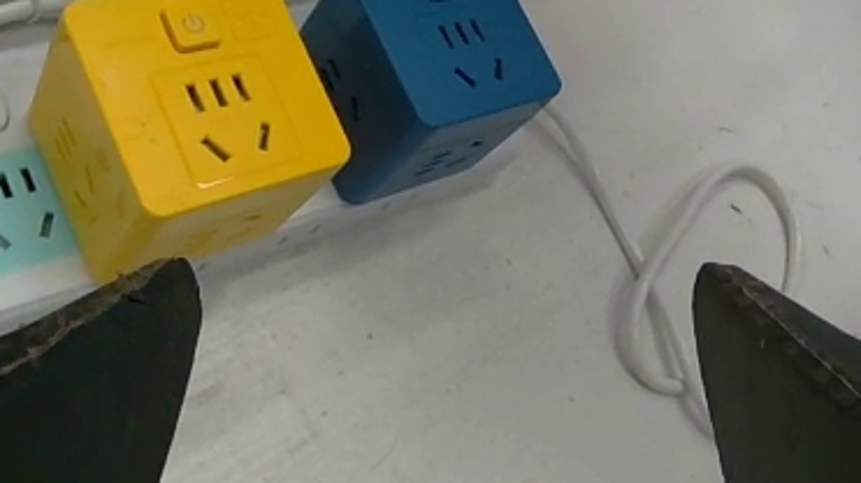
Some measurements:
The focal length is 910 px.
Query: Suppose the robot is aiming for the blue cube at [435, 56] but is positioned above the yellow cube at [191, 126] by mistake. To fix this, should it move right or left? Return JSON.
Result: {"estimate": "right"}
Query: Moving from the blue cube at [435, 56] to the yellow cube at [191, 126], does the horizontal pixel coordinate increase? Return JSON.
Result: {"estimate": "no"}
